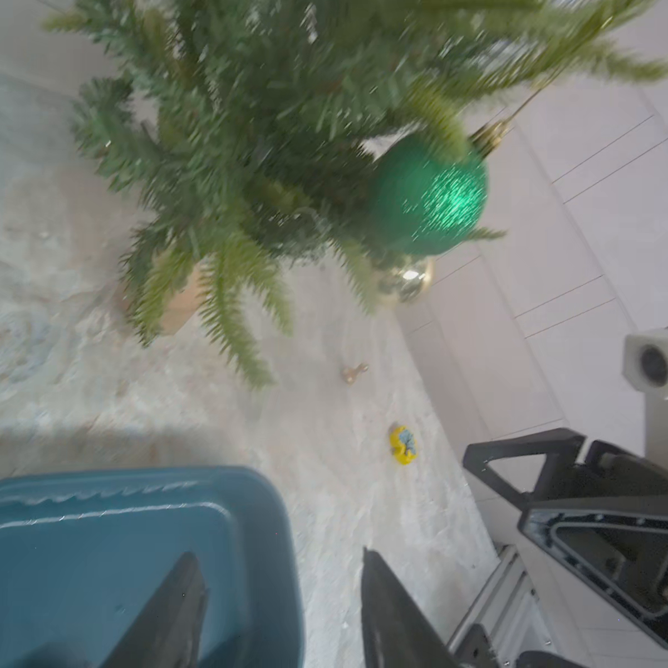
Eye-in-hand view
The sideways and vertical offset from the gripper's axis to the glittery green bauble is 6.8 centimetres right and 7.0 centimetres up.
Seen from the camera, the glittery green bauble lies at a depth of 17.4 centimetres.
